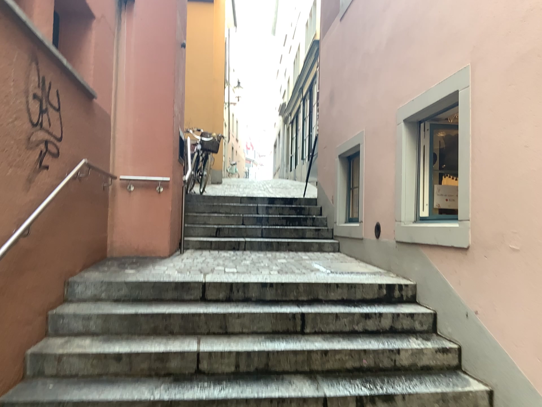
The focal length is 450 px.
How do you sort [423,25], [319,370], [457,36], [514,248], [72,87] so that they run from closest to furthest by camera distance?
[514,248] < [319,370] < [457,36] < [72,87] < [423,25]

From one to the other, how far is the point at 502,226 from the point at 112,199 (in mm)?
3627

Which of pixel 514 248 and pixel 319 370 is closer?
pixel 514 248

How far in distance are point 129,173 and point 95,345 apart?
2.27m

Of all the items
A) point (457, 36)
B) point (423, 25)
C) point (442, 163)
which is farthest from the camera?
point (442, 163)

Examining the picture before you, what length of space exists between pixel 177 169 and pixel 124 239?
0.94 m

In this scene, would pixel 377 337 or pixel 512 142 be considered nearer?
pixel 512 142

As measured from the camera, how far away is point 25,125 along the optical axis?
2594mm

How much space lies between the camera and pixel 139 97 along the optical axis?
480cm

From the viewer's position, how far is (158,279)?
11.8 ft

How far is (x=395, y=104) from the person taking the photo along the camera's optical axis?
4.20 m

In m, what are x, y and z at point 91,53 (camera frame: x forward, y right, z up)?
(4.09, -1.59, 1.36)

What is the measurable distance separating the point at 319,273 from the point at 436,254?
1036 mm

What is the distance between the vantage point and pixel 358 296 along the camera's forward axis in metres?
3.69

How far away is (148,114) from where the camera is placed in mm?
4840

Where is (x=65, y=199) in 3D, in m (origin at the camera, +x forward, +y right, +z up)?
(3.32, -1.47, 0.03)

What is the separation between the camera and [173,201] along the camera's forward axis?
194 inches

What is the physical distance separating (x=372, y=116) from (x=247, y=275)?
7.31ft

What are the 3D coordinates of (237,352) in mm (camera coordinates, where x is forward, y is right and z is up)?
(2857, -186, -934)

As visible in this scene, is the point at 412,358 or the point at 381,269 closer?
the point at 412,358

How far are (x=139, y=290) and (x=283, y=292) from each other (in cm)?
112

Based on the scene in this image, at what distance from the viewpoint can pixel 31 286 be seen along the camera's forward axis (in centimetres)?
273

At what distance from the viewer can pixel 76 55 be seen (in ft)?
13.0
